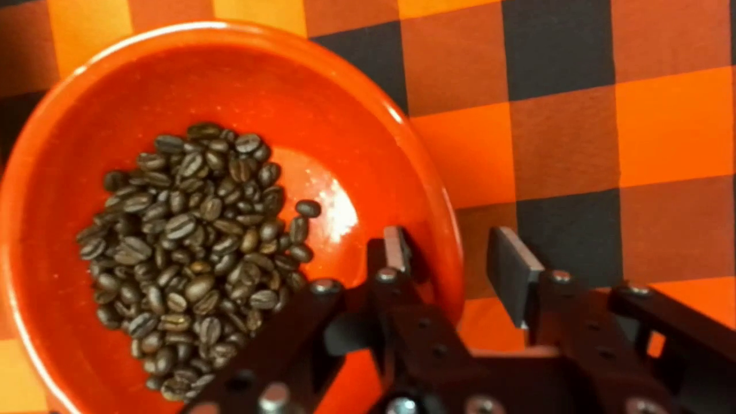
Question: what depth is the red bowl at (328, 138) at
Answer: Its depth is about 17.8 cm.

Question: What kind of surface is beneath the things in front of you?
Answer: A checked cloth in orange, black and brown

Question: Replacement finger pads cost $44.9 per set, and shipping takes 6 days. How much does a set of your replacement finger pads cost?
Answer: A set of replacement finger pads costs $44.9.

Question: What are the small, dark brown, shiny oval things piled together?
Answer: Roasted coffee beans

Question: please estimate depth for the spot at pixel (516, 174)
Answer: 17.7 cm.

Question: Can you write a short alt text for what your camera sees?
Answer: A robot gripper reaches over the rim of an orange-red bowl holding coffee beans on a checked cloth.

